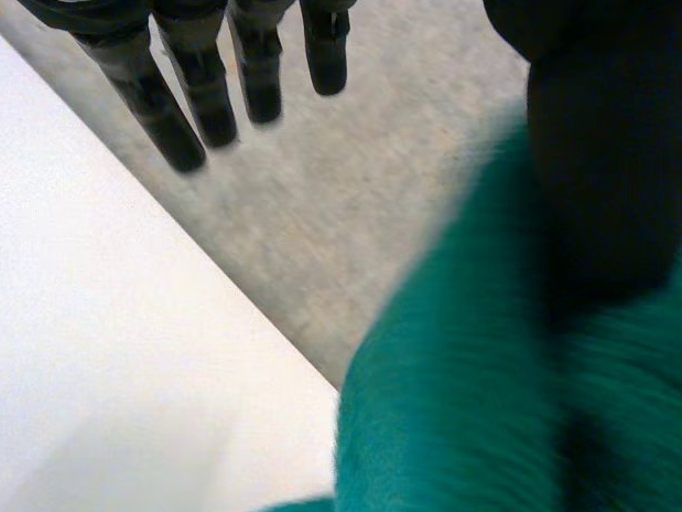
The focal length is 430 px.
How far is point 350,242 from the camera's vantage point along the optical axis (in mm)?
513

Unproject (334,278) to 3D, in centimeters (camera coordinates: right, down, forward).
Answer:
(-0.8, 2.7, 52.2)

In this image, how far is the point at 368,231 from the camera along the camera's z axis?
1.673ft

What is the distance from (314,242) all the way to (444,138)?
19.0 centimetres

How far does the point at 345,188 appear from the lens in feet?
1.642

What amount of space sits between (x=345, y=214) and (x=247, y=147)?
0.136 m

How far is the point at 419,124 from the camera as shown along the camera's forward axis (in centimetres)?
48.3

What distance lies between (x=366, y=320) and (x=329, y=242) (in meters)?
0.107

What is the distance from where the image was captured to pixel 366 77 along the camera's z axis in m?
0.474

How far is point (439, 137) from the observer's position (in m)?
0.486

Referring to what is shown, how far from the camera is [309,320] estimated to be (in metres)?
0.535

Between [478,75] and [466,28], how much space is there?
0.165ft

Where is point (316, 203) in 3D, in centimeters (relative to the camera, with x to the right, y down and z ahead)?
(-2.8, -6.1, 50.5)

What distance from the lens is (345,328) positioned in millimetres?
536

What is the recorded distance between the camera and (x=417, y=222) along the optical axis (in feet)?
1.662

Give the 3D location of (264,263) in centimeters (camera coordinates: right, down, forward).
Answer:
(-9.1, 0.9, 52.1)

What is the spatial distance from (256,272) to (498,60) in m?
0.363

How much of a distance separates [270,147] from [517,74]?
28.4 cm
